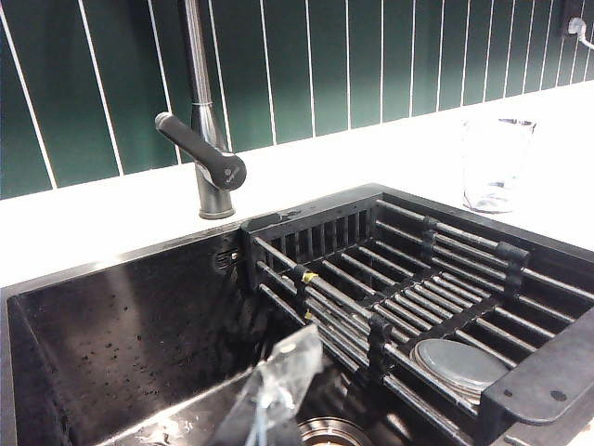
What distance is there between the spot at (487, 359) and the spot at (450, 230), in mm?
172 mm

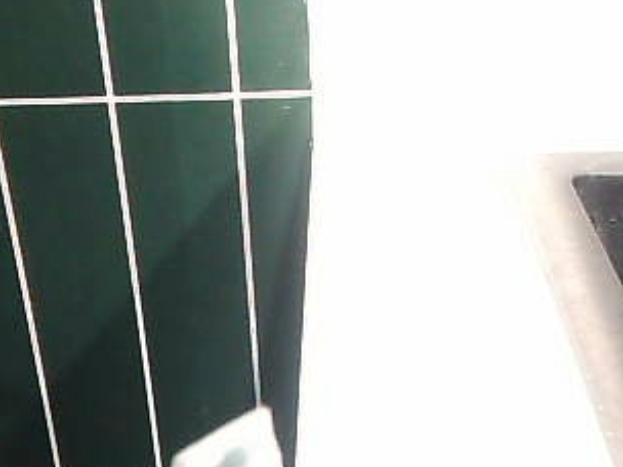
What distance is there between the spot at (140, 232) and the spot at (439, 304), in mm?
315 mm

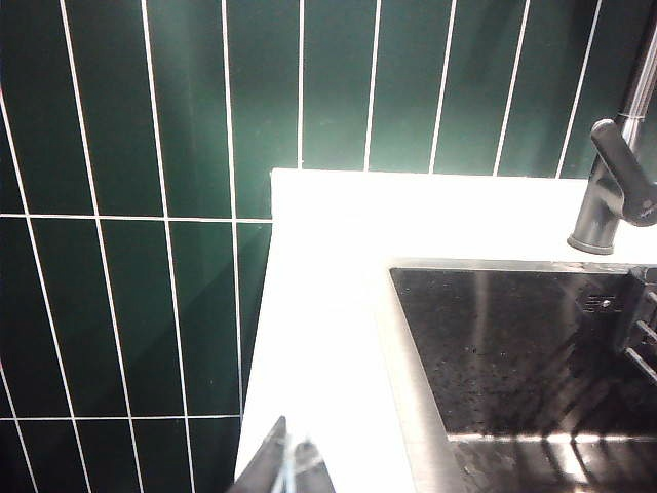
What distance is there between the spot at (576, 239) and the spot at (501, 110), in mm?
164 mm

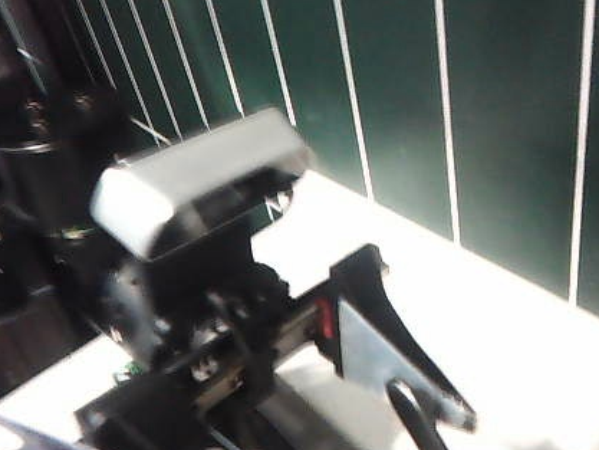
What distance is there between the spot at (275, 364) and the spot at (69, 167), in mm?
119 mm

